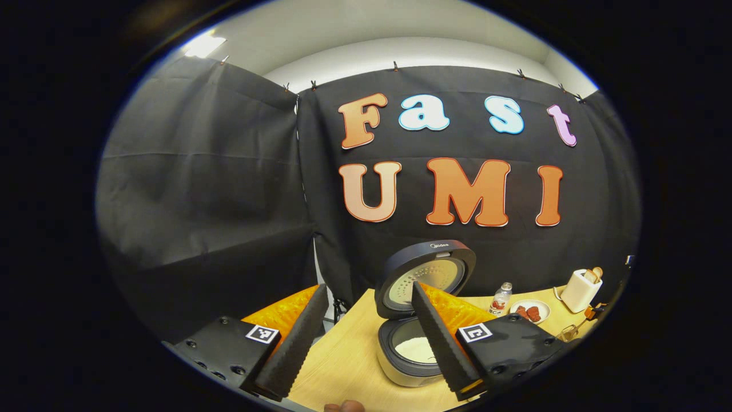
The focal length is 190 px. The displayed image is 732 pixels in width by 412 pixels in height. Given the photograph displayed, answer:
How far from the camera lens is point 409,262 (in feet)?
0.970

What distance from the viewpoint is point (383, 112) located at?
768 millimetres

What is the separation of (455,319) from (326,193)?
94.4cm

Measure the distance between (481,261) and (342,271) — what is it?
778 mm

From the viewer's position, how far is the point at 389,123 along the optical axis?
0.765 metres

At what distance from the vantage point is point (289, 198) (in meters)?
0.878

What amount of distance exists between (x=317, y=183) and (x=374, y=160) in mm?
359

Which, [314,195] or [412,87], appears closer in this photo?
[412,87]

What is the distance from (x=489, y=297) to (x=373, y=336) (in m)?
0.561

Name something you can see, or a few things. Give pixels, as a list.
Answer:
- pale wooden tabletop (349, 366)

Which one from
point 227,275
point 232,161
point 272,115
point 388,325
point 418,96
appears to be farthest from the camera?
point 272,115

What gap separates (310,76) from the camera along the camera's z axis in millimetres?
882

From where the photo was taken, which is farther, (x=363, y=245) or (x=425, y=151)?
(x=363, y=245)

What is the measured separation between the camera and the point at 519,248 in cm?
57.8

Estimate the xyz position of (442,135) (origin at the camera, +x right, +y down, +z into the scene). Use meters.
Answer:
(0.324, -0.356, 0.676)

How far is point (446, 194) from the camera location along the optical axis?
2.262ft

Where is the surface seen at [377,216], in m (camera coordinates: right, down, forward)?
(0.047, 0.041, 0.844)

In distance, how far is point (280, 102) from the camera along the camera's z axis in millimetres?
807
